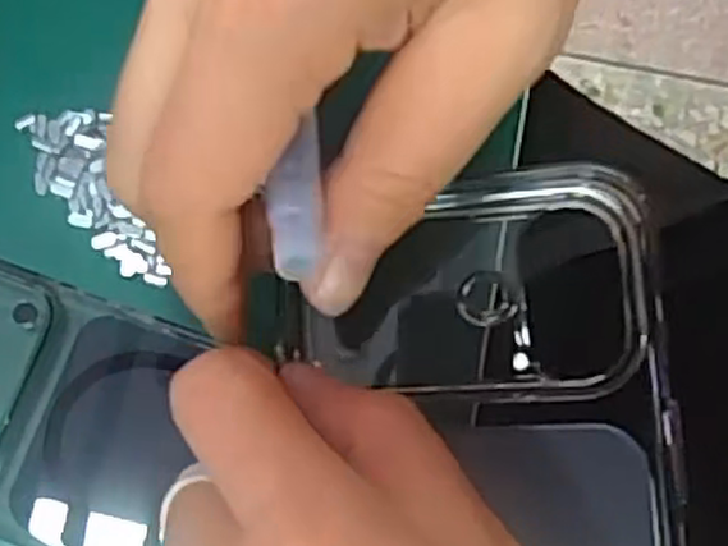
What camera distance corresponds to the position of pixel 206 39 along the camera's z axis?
14.5 cm

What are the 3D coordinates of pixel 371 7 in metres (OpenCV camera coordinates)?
(0.000, -0.041, 0.148)

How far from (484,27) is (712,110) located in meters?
1.169

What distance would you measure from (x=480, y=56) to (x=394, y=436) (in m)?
0.068

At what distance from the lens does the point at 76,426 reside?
259 millimetres

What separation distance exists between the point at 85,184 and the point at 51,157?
15 millimetres

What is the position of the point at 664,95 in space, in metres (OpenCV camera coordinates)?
(0.360, -0.216, 1.247)

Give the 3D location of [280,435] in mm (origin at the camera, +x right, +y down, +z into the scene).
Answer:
(-14, 27, 154)

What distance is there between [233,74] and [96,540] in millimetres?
398

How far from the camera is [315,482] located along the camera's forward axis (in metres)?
0.148

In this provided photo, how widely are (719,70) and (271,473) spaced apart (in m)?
1.240

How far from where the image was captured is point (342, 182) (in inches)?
6.64

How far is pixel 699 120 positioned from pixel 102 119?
1.080 metres

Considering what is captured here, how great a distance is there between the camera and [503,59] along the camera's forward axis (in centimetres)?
16.5

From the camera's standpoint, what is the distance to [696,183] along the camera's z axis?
1.890 feet

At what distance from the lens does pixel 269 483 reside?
5.80 inches

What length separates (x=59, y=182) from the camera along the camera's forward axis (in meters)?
0.281

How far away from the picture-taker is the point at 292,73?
0.150m
